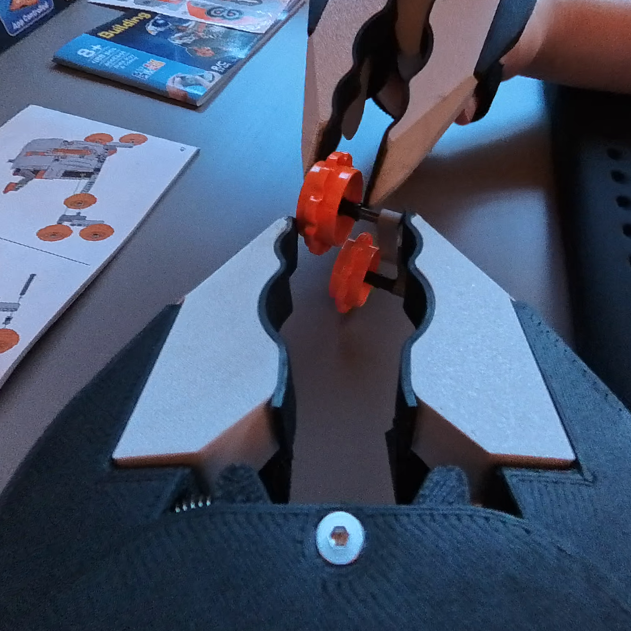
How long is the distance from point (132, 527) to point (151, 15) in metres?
0.409

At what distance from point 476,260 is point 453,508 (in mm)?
186

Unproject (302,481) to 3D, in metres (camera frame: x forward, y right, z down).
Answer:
(0.174, -0.003, 0.063)

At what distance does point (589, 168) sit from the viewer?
22.3 centimetres

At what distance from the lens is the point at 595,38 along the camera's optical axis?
219 mm

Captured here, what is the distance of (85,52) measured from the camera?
297 millimetres

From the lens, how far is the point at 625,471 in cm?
6.1

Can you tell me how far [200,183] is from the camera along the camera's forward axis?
0.246 metres

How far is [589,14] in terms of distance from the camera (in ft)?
0.699

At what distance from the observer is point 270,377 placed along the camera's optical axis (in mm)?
80

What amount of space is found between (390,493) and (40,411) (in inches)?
5.85

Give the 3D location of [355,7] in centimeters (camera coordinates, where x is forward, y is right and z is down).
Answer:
(15.0, 1.7, -12.8)

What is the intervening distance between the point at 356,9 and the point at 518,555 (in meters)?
0.184

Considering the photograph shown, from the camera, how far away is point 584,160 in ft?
0.744

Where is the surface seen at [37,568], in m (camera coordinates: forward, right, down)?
(0.060, -0.034, 0.031)

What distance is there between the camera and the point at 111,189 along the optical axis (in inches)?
9.56
